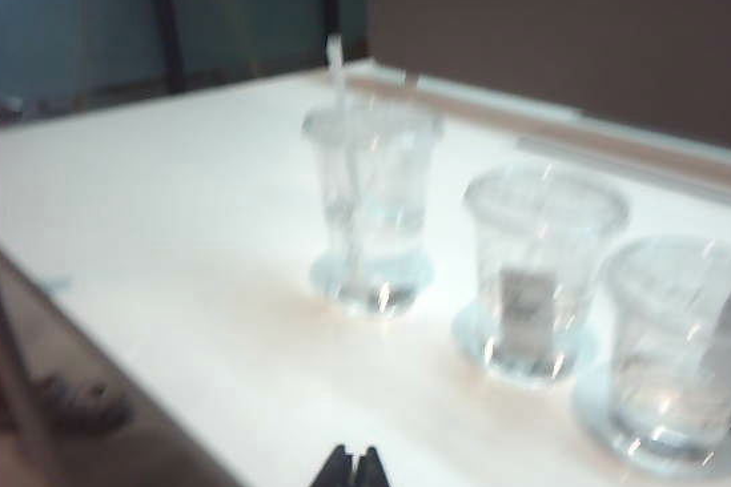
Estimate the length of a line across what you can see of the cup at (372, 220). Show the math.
True size ~ 15.4 cm
Opposite edges: (372, 101), (372, 313)
Size in the image = 313 - 101 = 212 px
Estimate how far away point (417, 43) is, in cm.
104.0
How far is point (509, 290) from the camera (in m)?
0.35
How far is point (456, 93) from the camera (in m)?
1.04
